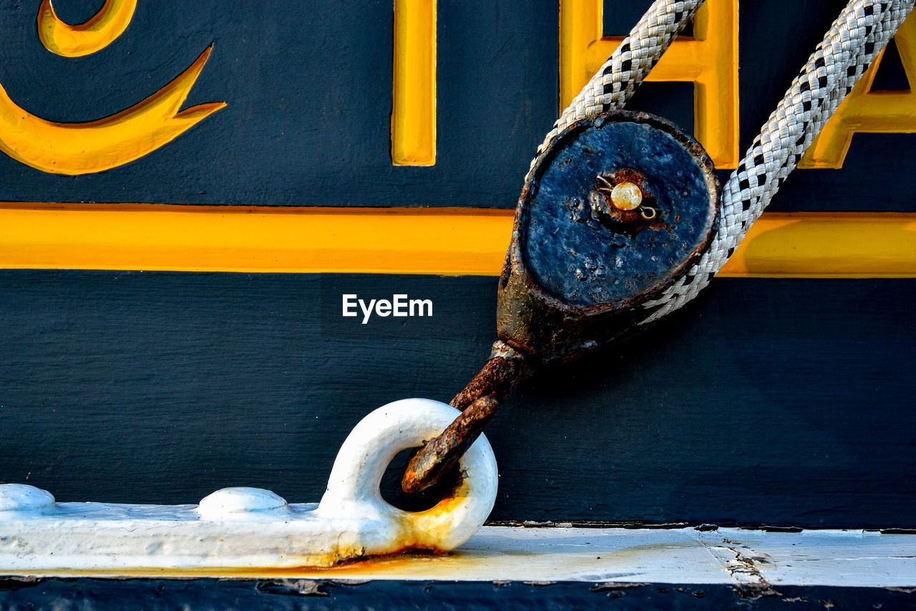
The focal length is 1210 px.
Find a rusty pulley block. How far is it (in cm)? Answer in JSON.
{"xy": [586, 257], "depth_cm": 57.9}
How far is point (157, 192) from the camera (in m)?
0.636
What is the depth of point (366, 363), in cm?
63.5
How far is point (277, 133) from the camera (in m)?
0.640
